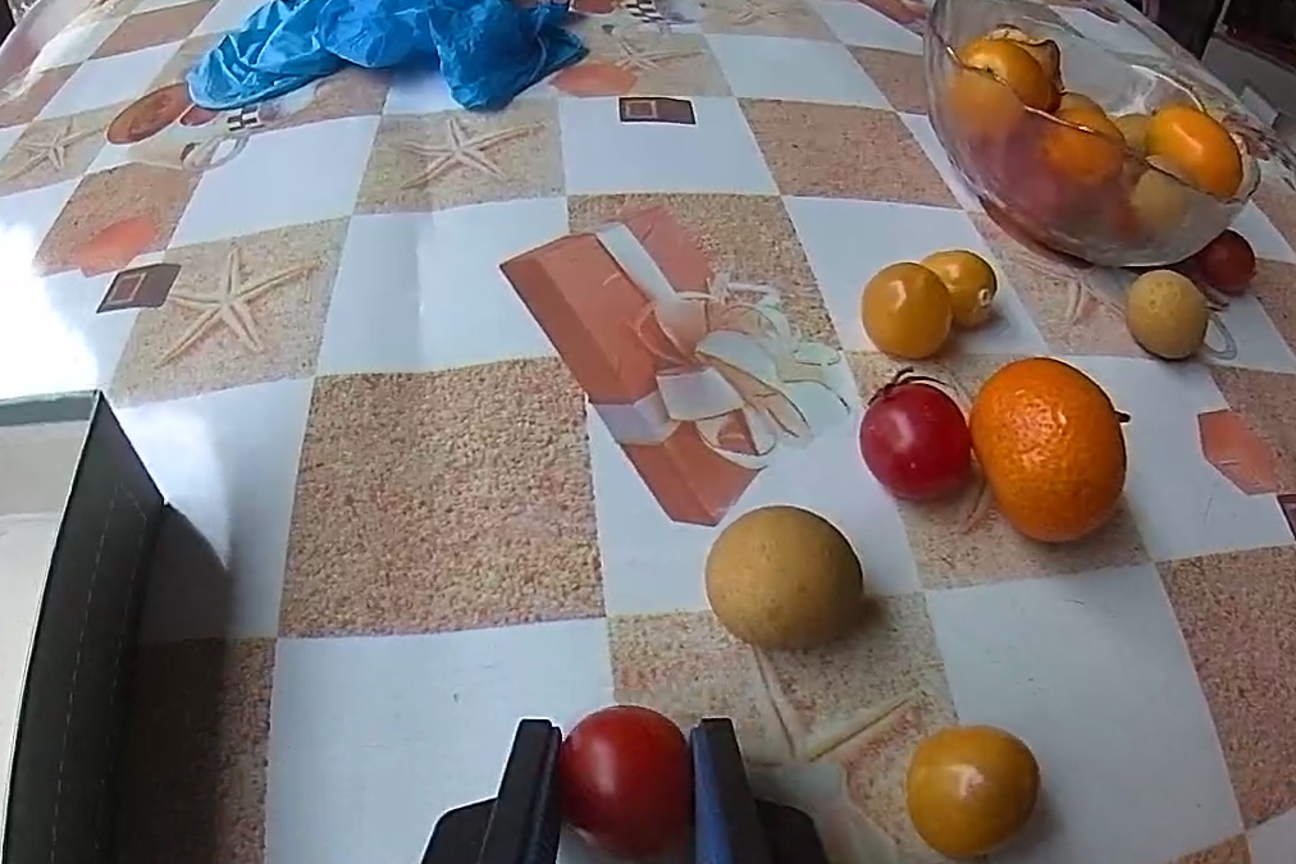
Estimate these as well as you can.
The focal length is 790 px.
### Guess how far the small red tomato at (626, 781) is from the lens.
Approximately 11.0 centimeters

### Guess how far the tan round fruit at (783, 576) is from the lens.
Approximately 12.5 centimeters

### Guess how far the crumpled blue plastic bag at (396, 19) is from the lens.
Approximately 23.0 centimeters

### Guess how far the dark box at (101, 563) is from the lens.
Approximately 12.0 centimeters

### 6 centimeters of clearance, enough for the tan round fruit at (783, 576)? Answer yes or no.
Yes

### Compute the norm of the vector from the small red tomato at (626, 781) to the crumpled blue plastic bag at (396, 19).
Approximately 26.5 centimeters

